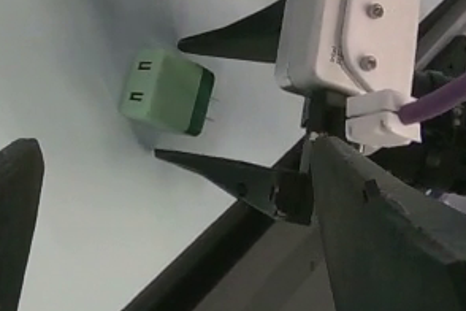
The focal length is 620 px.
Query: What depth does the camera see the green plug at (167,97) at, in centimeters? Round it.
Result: I'd say 35 centimeters.
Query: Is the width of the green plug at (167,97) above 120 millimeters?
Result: no
